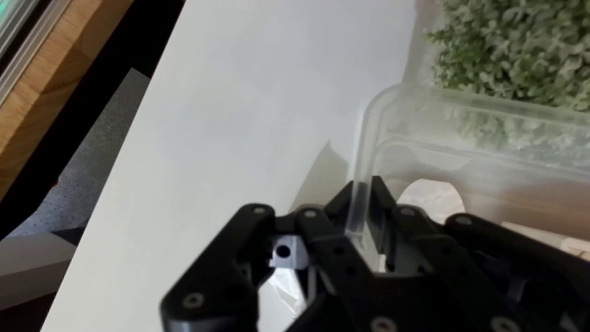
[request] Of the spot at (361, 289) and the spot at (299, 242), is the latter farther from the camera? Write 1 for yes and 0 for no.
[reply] 1
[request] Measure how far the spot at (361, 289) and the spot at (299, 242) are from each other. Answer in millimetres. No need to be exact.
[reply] roughly 39 millimeters
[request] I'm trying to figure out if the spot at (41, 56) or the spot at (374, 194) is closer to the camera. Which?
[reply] That would be the spot at (374, 194).
